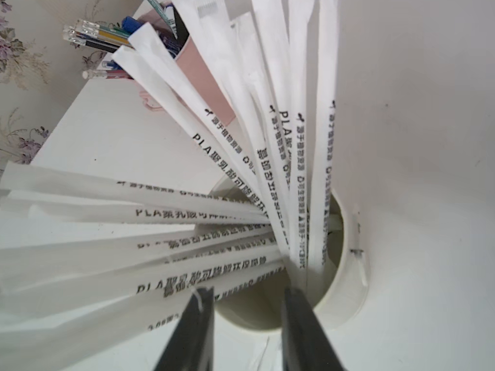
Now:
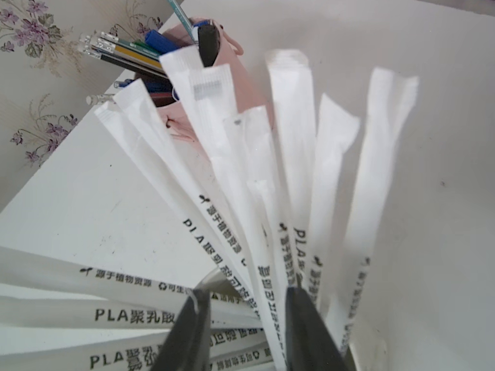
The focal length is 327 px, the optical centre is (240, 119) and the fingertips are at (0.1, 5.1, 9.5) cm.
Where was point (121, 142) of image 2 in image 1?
[138, 78]
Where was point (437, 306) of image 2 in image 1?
[394, 192]
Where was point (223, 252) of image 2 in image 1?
[227, 157]
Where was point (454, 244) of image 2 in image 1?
[399, 145]
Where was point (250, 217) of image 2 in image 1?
[247, 107]
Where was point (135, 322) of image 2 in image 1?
[167, 217]
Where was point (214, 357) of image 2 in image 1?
[231, 242]
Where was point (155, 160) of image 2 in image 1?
[166, 88]
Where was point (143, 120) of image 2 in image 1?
[155, 54]
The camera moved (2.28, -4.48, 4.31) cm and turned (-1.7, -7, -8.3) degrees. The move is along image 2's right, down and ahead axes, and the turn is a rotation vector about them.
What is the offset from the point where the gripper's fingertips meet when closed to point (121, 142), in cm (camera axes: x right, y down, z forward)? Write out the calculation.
Same point in image 1: (138, 78)
Lens distortion: small
Without the rotation = (138, 78) rotated by (1.7, 7, 8.3) degrees = (187, 58)
Disparity in y = 58 - 142 = -84 px
Pixels from centre = 58 - 119 = -61 px
Depth = (focal length * move down - pixels from centre * move ahead) / disparity = (327 * (-4.48) - (-61) * 4.31) / (-84) = (-1464.96 - (-262.91)) / (-84) = -1202.05 / (-84) = 14.3 cm
Right of the camera = (x - centre x) * depth / focal length = (121 - 240) * 14.3 / 327 = -5.2 cm
Down from the camera = (y - centre y) * depth / focal length = (142 - 119) * 14.3 / 327 = 1.0 cm
Offset = (right, down, depth) - fingertips = (-5.2, 1.0, 14.3) - (0.1, 5.1, 9.5) = (-5.3, -4.1, 4.8) cm
Between the fingers? no
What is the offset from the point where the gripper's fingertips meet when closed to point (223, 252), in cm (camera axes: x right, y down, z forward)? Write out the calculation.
Same point in image 1: (227, 157)
Lens distortion: small
Without the rotation = (227, 157) rotated by (1.7, 7, 8.3) degrees = (262, 148)
Disparity in y = 148 - 252 = -104 px
Pixels from centre = 148 - 119 = 29 px
Depth = (focal length * move down - pixels from centre * move ahead) / disparity = (327 * (-4.48) - 29 * 4.31) / (-104) = (-1464.96 - 124.99) / (-104) = -1589.95 / (-104) = 15.3 cm
Right of the camera ~ -0.8 cm
Down from the camera ~ 5.8 cm
Offset = (right, down, depth) - fingertips = (-0.8, 5.8, 15.3) - (0.1, 5.1, 9.5) = (-0.9, 0.7, 5.8) cm
Between the fingers? no
